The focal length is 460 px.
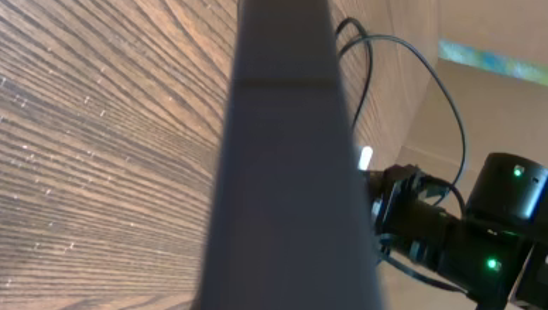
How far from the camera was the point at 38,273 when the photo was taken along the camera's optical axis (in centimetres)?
21.6

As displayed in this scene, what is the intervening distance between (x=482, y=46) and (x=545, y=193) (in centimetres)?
58.6

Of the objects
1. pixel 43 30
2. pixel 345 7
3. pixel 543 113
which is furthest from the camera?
pixel 543 113

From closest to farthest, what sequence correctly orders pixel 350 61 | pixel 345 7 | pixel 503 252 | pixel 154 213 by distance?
pixel 154 213, pixel 503 252, pixel 345 7, pixel 350 61

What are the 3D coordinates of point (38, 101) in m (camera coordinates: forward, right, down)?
(0.180, -0.096, -0.022)

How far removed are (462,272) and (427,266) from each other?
0.103 ft

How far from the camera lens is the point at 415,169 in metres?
0.469

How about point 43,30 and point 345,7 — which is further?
point 345,7

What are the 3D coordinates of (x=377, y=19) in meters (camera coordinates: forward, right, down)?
(0.537, 0.121, -0.159)

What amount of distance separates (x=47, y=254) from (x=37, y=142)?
6.1 cm

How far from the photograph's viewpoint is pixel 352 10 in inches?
17.87

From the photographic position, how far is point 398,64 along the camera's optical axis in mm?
713

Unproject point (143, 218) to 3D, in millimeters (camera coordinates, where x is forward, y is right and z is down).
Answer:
(273, -78, 38)

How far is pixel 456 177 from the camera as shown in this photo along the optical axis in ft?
3.004

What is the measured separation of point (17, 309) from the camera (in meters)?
0.211

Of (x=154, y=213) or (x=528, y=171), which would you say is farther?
(x=528, y=171)

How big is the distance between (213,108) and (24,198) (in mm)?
136

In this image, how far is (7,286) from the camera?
0.660 ft

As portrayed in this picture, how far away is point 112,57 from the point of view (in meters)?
0.205

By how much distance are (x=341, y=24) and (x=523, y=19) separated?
1.643ft

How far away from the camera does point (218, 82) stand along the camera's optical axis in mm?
291

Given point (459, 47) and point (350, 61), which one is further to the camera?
point (459, 47)

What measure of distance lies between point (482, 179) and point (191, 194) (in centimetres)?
27.0
